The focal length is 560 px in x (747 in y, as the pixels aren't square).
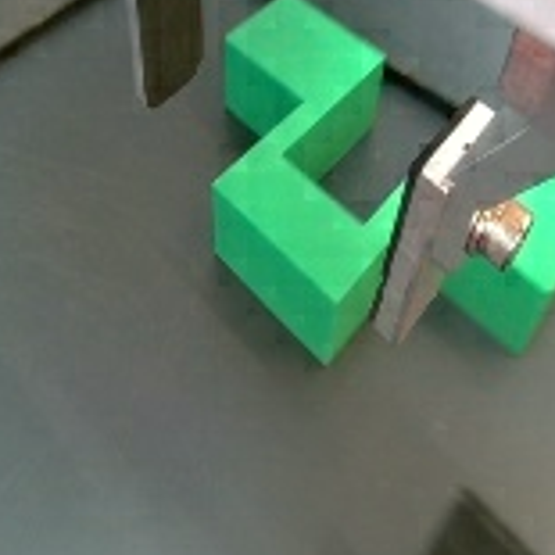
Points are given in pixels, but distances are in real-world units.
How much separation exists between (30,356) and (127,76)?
0.13 metres

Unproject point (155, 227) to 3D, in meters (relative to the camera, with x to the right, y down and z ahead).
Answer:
(-0.053, -0.016, 0.241)

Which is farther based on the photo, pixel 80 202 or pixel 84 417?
pixel 80 202

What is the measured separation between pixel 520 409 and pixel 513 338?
2.1cm

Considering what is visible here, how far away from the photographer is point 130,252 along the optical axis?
9.18 inches

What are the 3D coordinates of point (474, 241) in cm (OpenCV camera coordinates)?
(4.1, -0.6, 12.2)

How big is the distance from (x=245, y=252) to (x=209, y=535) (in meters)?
0.08

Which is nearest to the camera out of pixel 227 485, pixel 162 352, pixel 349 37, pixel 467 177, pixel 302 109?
pixel 467 177

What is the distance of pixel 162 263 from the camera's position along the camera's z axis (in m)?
0.23

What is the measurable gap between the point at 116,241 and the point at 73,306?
0.03 meters

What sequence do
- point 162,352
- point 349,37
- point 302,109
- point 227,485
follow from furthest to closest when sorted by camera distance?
point 349,37 > point 302,109 > point 162,352 > point 227,485

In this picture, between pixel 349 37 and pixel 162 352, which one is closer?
pixel 162 352

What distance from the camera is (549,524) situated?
189 millimetres

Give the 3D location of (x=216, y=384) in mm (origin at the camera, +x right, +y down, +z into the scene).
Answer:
(-23, 30, 206)

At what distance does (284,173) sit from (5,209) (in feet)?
0.41

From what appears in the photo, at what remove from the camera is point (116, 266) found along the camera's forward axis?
229 millimetres

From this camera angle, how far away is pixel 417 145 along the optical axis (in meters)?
0.28

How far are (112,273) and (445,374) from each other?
0.441 ft

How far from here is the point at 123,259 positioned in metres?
0.23

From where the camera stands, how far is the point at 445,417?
0.676 ft

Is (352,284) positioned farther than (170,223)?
No

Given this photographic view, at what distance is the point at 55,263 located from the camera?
228 millimetres

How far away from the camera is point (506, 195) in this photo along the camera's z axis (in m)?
0.11
